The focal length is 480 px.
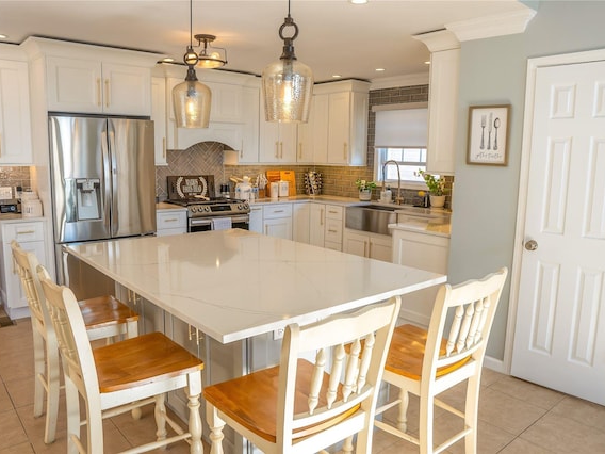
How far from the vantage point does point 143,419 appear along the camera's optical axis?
8.97 feet

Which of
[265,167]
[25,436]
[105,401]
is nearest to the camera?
[105,401]

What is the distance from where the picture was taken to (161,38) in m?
3.92

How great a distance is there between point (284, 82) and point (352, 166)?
443 centimetres

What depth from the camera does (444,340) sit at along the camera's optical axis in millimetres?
2377

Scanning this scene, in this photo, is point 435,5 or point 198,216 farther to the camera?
point 198,216

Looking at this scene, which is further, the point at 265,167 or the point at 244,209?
the point at 265,167

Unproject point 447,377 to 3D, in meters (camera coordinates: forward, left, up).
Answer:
(2.01, -0.61, -0.63)

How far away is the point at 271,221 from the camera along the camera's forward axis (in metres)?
5.79

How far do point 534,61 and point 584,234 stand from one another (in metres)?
1.13

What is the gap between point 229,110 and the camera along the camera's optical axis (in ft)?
18.3

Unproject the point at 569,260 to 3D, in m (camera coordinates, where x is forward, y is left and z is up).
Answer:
(2.97, -1.66, -0.21)

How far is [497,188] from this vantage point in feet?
10.8

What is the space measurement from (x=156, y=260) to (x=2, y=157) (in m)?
2.63

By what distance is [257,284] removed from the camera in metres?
2.15

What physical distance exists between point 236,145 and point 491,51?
10.7ft

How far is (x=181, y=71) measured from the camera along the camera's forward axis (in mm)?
5132

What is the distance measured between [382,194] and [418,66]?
1.53 meters

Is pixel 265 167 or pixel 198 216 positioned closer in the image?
pixel 198 216

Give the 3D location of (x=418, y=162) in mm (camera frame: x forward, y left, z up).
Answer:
(5657, -1365, 761)

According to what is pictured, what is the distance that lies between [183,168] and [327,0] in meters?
3.36

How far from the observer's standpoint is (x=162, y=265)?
2.47 metres

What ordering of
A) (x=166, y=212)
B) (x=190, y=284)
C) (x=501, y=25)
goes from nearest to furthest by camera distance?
(x=190, y=284)
(x=501, y=25)
(x=166, y=212)
